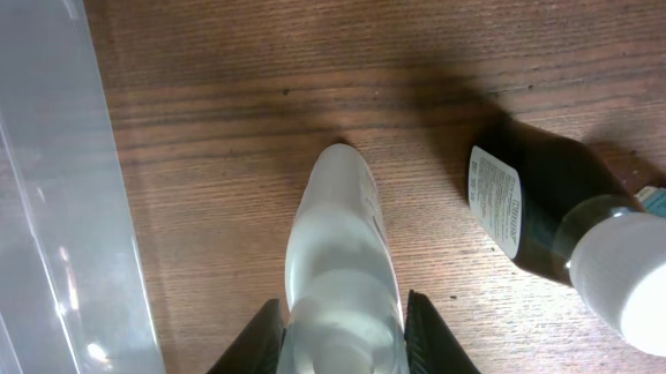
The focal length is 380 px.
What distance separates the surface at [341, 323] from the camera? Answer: About 0.082 m.
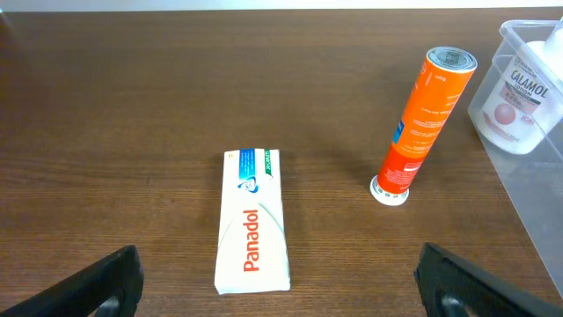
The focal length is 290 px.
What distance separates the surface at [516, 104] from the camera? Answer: About 0.265 m.
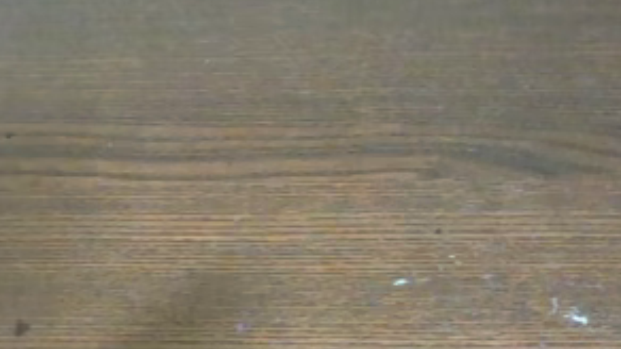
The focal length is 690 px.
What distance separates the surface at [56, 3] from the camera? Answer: About 0.325 m.
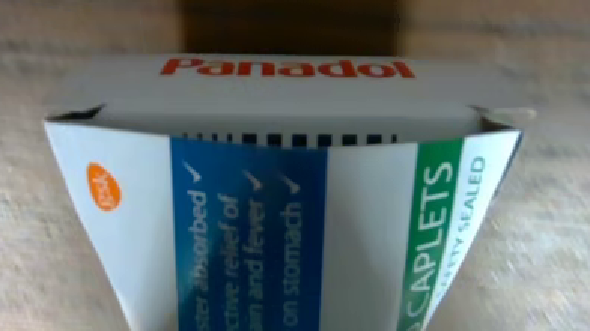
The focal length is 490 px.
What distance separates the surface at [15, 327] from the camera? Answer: About 0.116 m.
